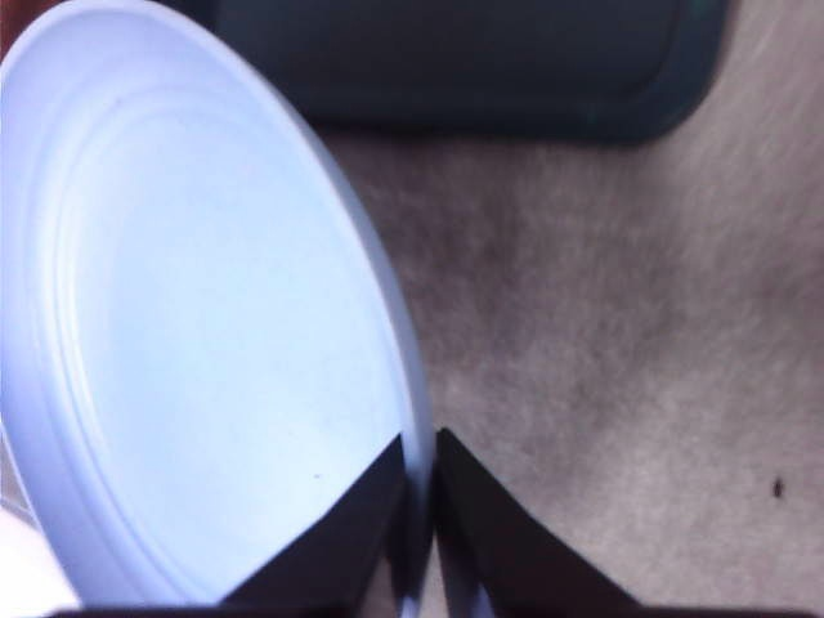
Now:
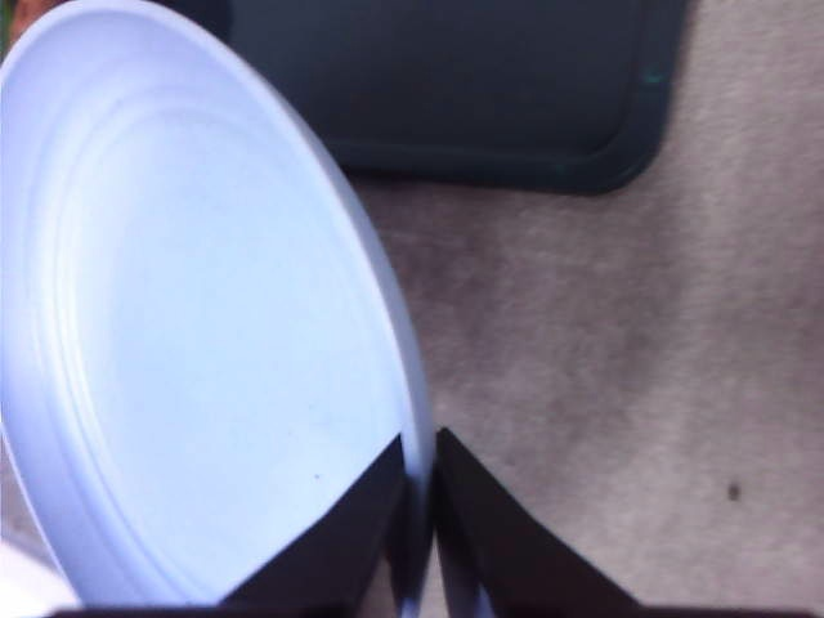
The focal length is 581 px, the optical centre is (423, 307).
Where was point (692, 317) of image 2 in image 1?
[739, 292]
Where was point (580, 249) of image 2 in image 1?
[610, 212]
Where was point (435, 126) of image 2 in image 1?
[447, 71]
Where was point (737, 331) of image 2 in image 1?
[791, 309]
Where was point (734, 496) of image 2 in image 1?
[778, 493]
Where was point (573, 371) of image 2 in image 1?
[600, 351]
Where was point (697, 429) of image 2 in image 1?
[740, 419]
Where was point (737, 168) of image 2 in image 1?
[799, 116]
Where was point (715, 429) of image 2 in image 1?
[760, 419]
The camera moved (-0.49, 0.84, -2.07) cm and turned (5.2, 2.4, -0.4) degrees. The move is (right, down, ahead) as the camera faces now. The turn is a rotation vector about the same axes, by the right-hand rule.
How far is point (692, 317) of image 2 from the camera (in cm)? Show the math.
Match in image 1: (739, 292)
Lens distortion: small
Without the rotation = (739, 292) rotated by (-5.2, -2.4, 0.4) degrees = (709, 347)
Disparity in y = 347 - 317 = 30 px
Pixels from centre = 347 - 307 = 40 px
Depth = (focal length * move down - pixels from centre * move ahead) / disparity = (581 * 0.84 - 40 * (-2.07)) / 30 = (488.04 - (-82.8)) / 30 = 570.84 / 30 = 19.0 cm
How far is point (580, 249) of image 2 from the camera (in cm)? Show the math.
Match in image 1: (610, 212)
Lens distortion: small
Without the rotation = (610, 212) rotated by (-5.2, -2.4, 0.4) degrees = (582, 268)
Disparity in y = 268 - 249 = 19 px
Pixels from centre = 268 - 307 = -39 px
Depth = (focal length * move down - pixels from centre * move ahead) / disparity = (581 * 0.84 - (-39) * (-2.07)) / 19 = (488.04 - 80.73) / 19 = 407.31 / 19 = 21.4 cm
